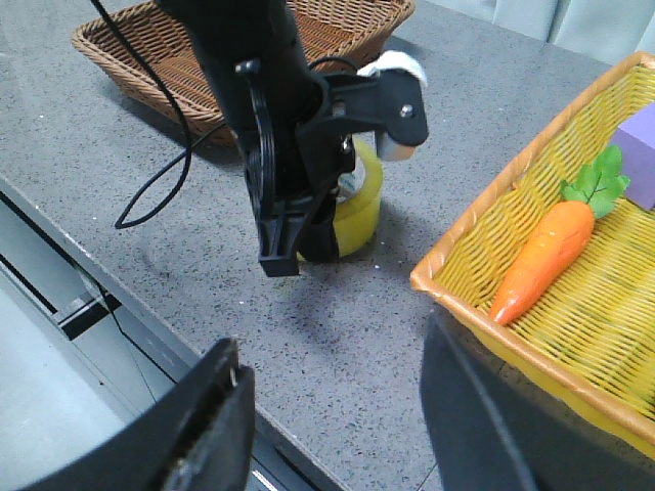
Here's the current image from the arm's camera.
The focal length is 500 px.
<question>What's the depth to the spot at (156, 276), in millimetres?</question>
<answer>roughly 403 millimetres</answer>
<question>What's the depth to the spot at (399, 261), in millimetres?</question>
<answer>roughly 421 millimetres</answer>
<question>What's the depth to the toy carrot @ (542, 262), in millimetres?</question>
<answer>roughly 375 millimetres</answer>
